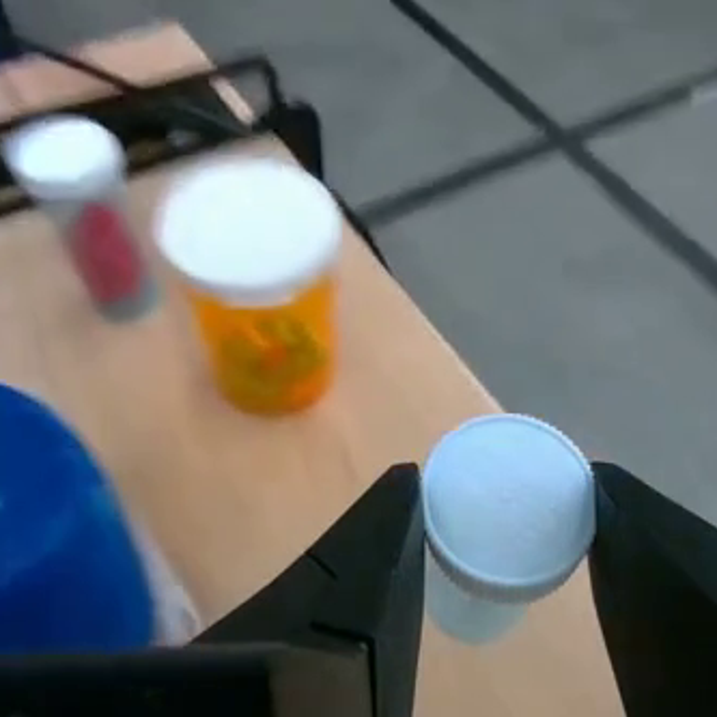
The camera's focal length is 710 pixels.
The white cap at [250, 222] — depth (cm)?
17.8

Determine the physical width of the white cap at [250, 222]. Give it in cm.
4.7

